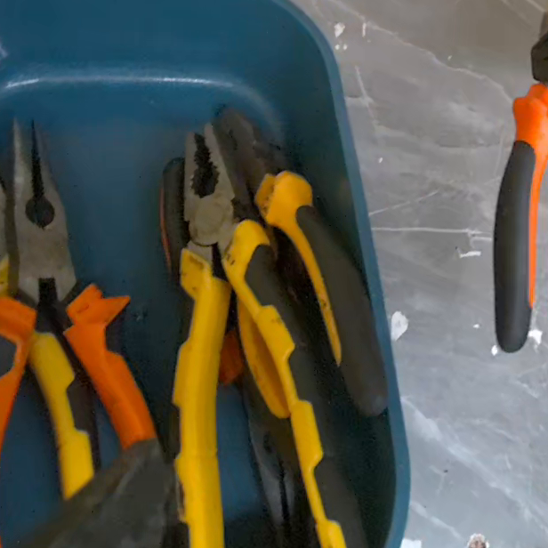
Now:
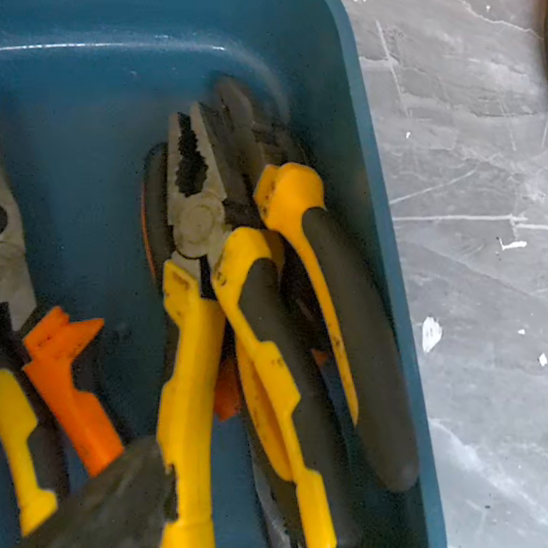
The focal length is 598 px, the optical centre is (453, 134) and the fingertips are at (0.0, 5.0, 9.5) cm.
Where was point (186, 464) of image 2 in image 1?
[198, 409]
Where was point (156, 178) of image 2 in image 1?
[173, 185]
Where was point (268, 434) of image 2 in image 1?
[266, 382]
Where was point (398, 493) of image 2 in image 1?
[372, 418]
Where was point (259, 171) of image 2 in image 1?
[259, 179]
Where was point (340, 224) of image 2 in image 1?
[326, 221]
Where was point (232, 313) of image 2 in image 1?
[239, 286]
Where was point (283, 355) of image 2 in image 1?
[281, 315]
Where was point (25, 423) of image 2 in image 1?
[64, 377]
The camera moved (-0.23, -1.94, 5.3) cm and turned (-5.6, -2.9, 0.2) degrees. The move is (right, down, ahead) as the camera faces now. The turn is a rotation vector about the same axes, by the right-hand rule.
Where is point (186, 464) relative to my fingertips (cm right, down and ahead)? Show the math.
Match in image 1: (198, 409)
Lens distortion: small
With the camera's turn undone = (198, 409) rotated by (5.6, 2.9, -0.2) degrees = (243, 337)
Shift in y = 337 − 464 = -127 px
Pixels from centre = 337 − 134 = 203 px
Depth = (focal length × move down − pixels from centre × move ahead) ÷ shift = (598 × (-1.94) − 203 × 5.3) ÷ (-127) = (-1160.12 − 1075.9) ÷ (-127) = -2236.02 ÷ (-127) = 17.6 cm
Right of the camera ≈ -7.9 cm
Down from the camera ≈ 9.1 cm
From the fingertips = (right, down, depth) − fingertips = (-7.9, 9.1, 17.6) − (0.0, 5.0, 9.5) = (-7.9, 4.1, 8.1) cm
Between the fingers? no
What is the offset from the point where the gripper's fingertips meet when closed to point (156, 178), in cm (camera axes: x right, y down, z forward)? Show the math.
Match in image 1: (173, 185)
Lens distortion: small
With the camera's turn undone = (173, 185) rotated by (5.6, 2.9, -0.2) degrees = (210, 127)
Shift in x = 210 − 156 = 54 px
Pixels from centre = 210 − 453 = -243 px
Depth = (focal length × move right − pixels from centre × move ahead) ÷ shift = (598 × (-0.23) − (-243) × 5.3) ÷ 54 = (-137.54 − (-1287.9)) ÷ 54 = 1150.36 ÷ 54 = 21.3 cm
Right of the camera = (x − centre x) × depth ÷ focal length = (156 − 453) × 21.3 ÷ 598 = -10.6 cm
Down from the camera = (y − centre y) × depth ÷ focal length = (178 − 134) × 21.3 ÷ 598 = 1.6 cm
From the fingertips = (right, down, depth) − fingertips = (-10.6, 1.6, 21.3) − (0.0, 5.0, 9.5) = (-10.6, -3.4, 11.8) cm
Between the fingers? no
